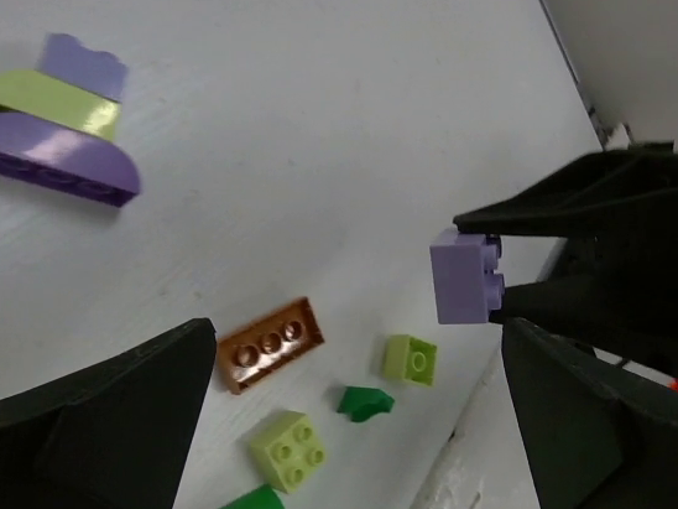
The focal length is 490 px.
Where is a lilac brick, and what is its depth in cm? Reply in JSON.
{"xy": [464, 259], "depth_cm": 17.7}
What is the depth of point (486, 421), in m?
0.41
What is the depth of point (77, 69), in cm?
20.7
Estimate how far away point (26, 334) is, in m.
0.21
